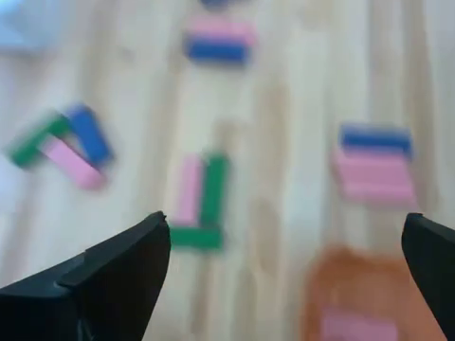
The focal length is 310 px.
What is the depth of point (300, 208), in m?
0.339
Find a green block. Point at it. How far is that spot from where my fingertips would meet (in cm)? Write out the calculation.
Where the fingertips would meet: pixel (289, 227), depth ≈ 11.0 cm
Green block: pixel (23, 151), depth ≈ 35.1 cm
Forward = object depth - fingertip depth = 35.1 - 11.0 = 24.1 cm
Right of the fingertips ≈ -28.4 cm
Down from the fingertips ≈ -4.5 cm
Straight-line distance = √(forward² + right² + down²) = √(24.1² + (-28.4)² + (-4.5)²) = 37.5 cm
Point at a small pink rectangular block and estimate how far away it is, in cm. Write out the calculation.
Location: (347, 327)
Edges: (322, 326), (395, 326)
Apparent span = 395 - 322 = 73 px
Real span ≈ 7.1 cm
Distance from the camera = focal length · real span / apparent span = 310 · 7.1 / 73 = 30.2 cm
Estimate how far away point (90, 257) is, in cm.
7.2
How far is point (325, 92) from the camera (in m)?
0.372
